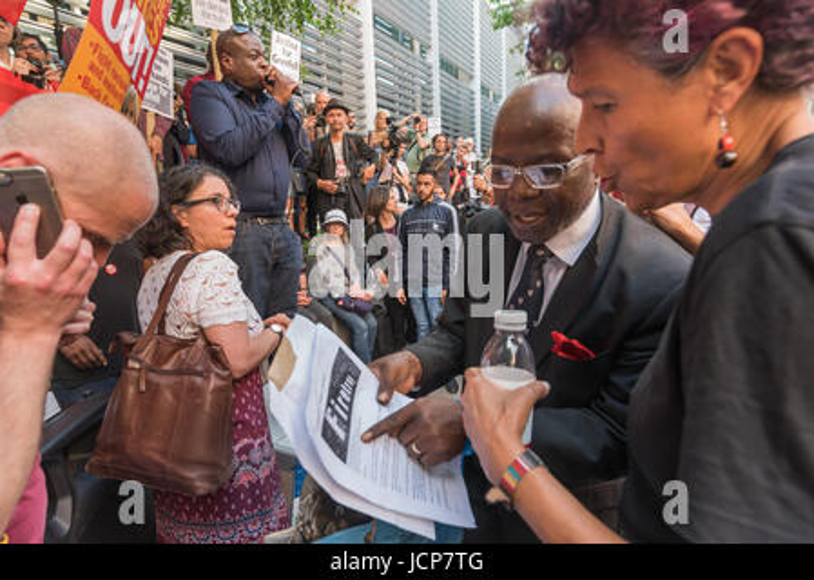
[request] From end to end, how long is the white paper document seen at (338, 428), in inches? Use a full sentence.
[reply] The span of the white paper document seen at (338, 428) along its longest direction is 11.8 inches.
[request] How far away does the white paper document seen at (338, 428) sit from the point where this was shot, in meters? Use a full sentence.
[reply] From the lens, the white paper document seen at (338, 428) is about 0.671 meters away.
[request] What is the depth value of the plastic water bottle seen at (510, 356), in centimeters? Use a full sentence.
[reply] Along the camera's viewing axis, the plastic water bottle seen at (510, 356) is 84.0 centimeters out.
